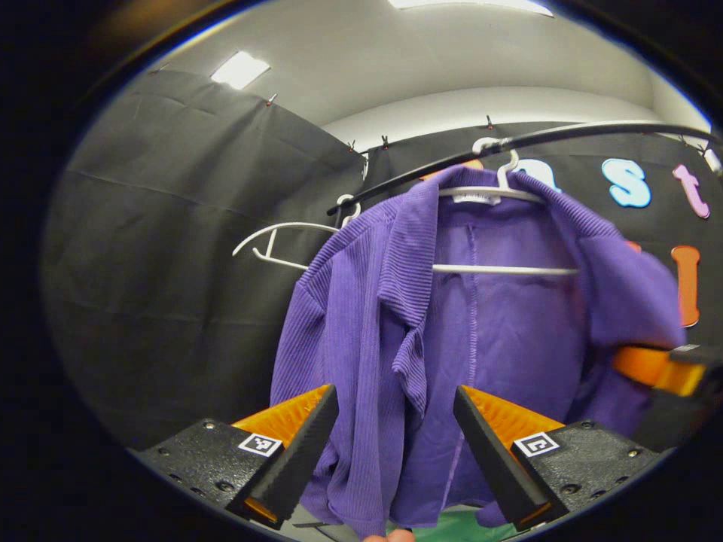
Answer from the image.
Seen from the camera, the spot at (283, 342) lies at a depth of 0.21 m.
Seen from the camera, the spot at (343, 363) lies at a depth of 0.18 m.
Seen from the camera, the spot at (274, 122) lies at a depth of 0.80 m.
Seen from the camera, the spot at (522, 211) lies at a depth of 0.21 m.
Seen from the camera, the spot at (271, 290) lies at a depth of 0.76 m.
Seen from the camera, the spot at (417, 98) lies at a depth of 1.75 m.
